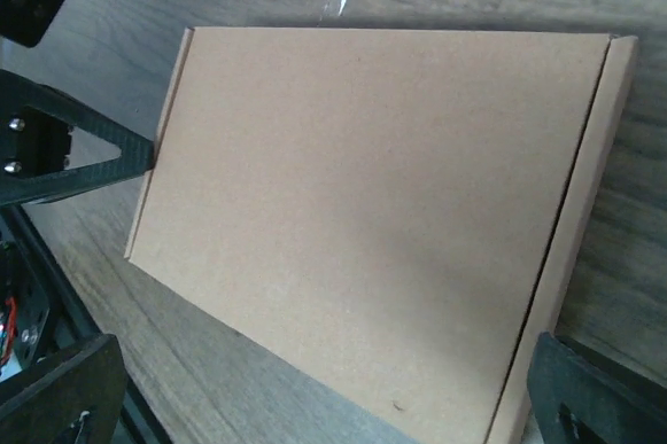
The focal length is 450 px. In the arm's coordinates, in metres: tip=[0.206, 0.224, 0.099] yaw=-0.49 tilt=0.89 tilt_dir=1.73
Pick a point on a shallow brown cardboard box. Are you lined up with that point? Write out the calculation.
Shallow brown cardboard box: at (369, 199)
Going straight down, the gripper lands at: (439, 343)
Gap right in the picture: about -0.023 m
Gap up in the picture: about 0.050 m
Picture right, in the arm's axes = (cos(yaw), sin(yaw)) = (cos(-0.49), sin(-0.49)) = (0.882, -0.471)
Picture up, in the arm's axes = (-sin(yaw), cos(yaw)) = (0.471, 0.882)
Move = gap right * picture right + gap up * picture up = -0.023 * (0.882, -0.471) + 0.050 * (0.471, 0.882) = (0.003, 0.055) m
New position = tip + move = (0.206, 0.224) + (0.003, 0.055) = (0.209, 0.279) m
Length of the move = sqrt(0.003^2 + 0.055^2) = 0.055 m
Lined up (within 0.02 m)? 0.055 >= 0.02, so no
